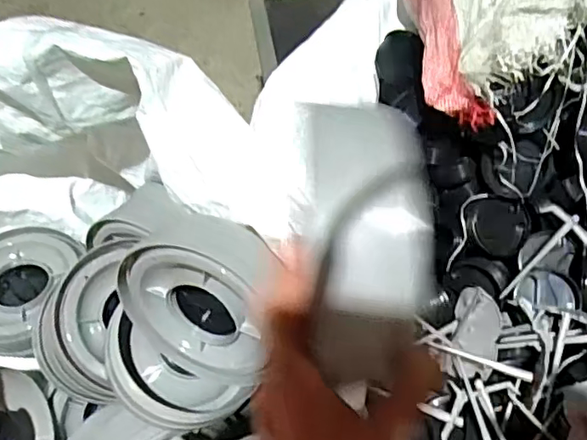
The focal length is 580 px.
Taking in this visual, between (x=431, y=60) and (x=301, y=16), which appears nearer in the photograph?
(x=431, y=60)

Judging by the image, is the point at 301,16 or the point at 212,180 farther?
the point at 301,16

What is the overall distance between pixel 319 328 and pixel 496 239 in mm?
426

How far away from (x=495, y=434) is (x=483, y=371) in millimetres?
60

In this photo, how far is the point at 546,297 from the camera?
1.893 feet

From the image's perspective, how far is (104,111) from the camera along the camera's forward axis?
619 mm

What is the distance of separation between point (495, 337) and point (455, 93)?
24.7 centimetres

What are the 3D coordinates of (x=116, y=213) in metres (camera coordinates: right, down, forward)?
(-0.222, -0.008, 0.754)

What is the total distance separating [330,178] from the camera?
264 mm

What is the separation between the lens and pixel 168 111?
544mm

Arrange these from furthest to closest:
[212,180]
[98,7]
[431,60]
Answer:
[98,7] > [431,60] > [212,180]

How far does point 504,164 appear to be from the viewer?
1.950ft

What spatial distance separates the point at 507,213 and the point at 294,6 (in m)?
0.47

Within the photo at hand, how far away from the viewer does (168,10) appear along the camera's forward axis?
125.5 cm

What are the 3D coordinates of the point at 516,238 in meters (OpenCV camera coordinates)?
(0.244, 0.020, 0.625)

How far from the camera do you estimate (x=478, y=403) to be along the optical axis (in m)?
0.55

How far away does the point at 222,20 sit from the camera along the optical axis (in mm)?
1219

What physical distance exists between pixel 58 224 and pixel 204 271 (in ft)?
1.25

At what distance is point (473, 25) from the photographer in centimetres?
56.7

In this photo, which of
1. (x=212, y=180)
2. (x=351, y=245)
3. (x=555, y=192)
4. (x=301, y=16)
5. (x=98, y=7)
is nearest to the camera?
(x=351, y=245)

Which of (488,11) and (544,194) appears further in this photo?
(544,194)

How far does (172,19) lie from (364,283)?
111.6 centimetres

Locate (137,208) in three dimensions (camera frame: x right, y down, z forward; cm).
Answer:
(-19.9, -1.5, 76.0)
